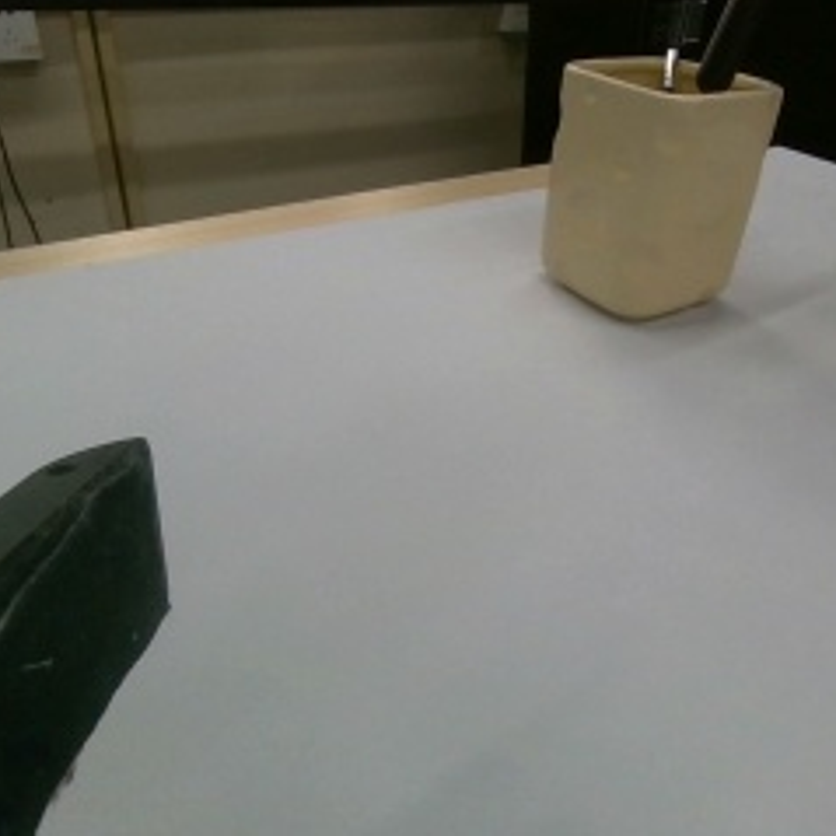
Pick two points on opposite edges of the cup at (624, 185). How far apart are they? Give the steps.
Actual size ≈ 9.8 cm
Opposite edges: (550, 174), (750, 204)
Apparent size = √((750 - 550)² + (204 - 174)²) = 202 px
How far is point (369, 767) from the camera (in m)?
0.18
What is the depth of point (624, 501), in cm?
26.8
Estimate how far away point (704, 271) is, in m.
0.38
